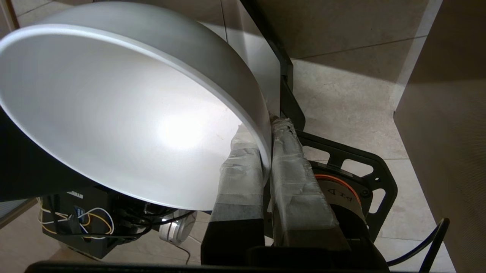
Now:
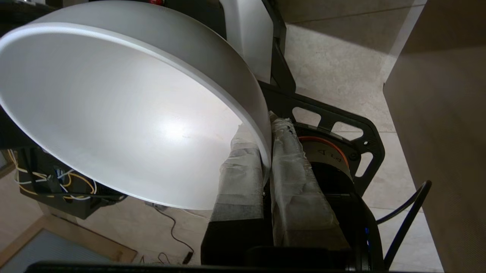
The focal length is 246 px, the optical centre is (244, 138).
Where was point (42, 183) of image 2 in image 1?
[63, 223]
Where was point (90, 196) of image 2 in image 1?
[108, 236]
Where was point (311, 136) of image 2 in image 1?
[321, 174]
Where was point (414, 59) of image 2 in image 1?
[421, 89]
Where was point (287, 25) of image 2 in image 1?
[294, 60]
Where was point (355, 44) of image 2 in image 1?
[361, 75]
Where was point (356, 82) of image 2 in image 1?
[366, 111]
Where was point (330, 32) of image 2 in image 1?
[336, 65]
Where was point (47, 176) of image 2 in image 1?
[68, 215]
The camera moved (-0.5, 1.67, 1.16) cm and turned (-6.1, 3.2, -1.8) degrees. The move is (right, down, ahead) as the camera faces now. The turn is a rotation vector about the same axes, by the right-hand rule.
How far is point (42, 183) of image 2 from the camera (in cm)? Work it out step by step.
In image 1: (63, 223)
Lens distortion: small
Without the rotation = (63, 223) rotated by (6.1, -3.2, 1.8) degrees = (45, 192)
Shift in y = 192 - 183 = 9 px, too small to triangulate
Estimated depth ≈ 45.5 cm
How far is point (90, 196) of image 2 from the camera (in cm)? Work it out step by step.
In image 1: (108, 236)
Lens distortion: small
Without the rotation = (108, 236) rotated by (6.1, -3.2, 1.8) degrees = (92, 205)
Shift in y = 205 - 196 = 9 px, too small to triangulate
Estimated depth ≈ 44.1 cm
